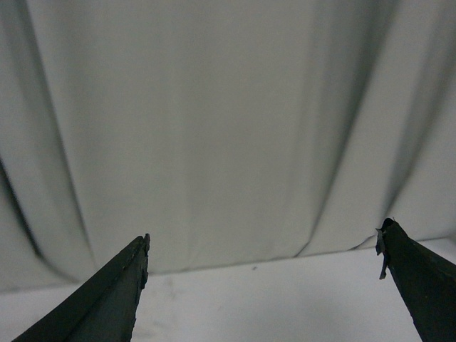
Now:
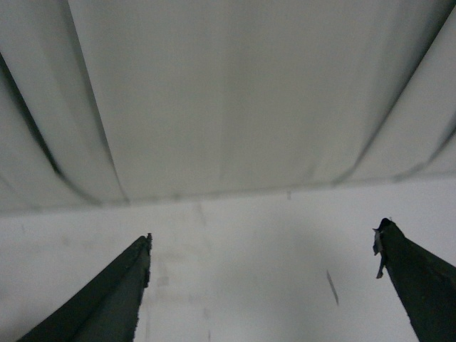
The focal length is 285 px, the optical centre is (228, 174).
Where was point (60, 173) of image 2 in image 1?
[39, 254]
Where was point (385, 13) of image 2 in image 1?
[303, 125]
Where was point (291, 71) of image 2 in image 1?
[237, 167]
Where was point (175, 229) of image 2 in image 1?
[146, 304]
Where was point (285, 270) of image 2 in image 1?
out of view
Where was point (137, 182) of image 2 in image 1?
hidden
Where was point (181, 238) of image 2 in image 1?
[150, 314]
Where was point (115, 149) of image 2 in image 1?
[92, 233]
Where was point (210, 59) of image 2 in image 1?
[171, 161]
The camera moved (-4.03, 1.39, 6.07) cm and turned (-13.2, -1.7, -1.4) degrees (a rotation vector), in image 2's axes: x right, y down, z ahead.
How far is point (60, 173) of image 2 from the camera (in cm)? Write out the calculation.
Match in image 1: (39, 254)
Lens distortion: small
With the camera's turn undone = (39, 254) rotated by (13.2, 1.7, 1.4) degrees = (56, 181)
Disparity in y = 181 − 173 = 8 px, too small to triangulate
Depth ≈ 35.0 cm
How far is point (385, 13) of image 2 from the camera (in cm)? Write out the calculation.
Match in image 1: (303, 125)
Lens distortion: small
With the camera's turn undone = (303, 125) rotated by (13.2, 1.7, 1.4) degrees = (320, 55)
Disparity in x = 320 − 385 = -65 px
Pixels from centre = 320 − 228 = 92 px
Depth = (focal length × move right − pixels from centre × move ahead) / disparity = (285 × (-4.03) − 92 × 6.07) / (-65) = (-1148.55 − 558.44) / (-65) = -1706.99 / (-65) = 26.3 cm
